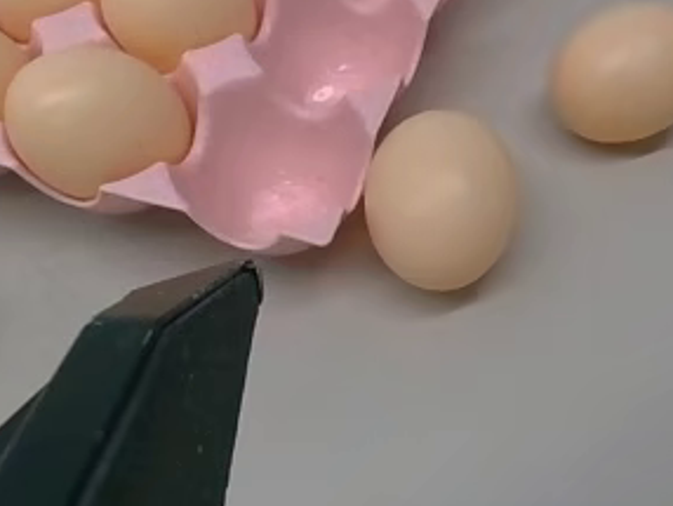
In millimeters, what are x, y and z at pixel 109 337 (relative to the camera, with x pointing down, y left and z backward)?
(7, 18, -80)

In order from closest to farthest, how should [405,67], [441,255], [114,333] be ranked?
[114,333], [441,255], [405,67]

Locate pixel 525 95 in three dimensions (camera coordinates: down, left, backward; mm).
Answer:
(-48, -58, -277)

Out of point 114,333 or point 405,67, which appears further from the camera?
point 405,67

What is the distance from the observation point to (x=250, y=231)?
23.2 cm

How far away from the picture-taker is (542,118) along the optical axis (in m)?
0.269

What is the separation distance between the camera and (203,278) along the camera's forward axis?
97 millimetres

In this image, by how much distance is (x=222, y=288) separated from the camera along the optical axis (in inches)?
3.76

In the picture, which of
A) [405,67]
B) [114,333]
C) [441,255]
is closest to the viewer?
[114,333]

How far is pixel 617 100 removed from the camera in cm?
24.6

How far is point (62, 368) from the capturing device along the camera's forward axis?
0.077 m

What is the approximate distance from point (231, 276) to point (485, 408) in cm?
12.3

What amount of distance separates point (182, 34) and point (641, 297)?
13.6cm

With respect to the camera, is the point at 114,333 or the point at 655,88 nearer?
the point at 114,333

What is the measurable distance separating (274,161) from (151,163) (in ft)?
0.104

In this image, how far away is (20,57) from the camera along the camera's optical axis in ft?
0.826

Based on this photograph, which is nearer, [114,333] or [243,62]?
[114,333]

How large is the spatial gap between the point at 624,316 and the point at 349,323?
0.223 ft

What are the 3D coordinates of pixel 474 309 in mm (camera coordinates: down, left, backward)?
(14, -34, -228)

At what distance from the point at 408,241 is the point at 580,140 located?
0.077 metres

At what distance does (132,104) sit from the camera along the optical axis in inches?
9.07

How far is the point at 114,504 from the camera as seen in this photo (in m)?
0.068

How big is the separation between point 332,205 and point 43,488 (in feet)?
0.560
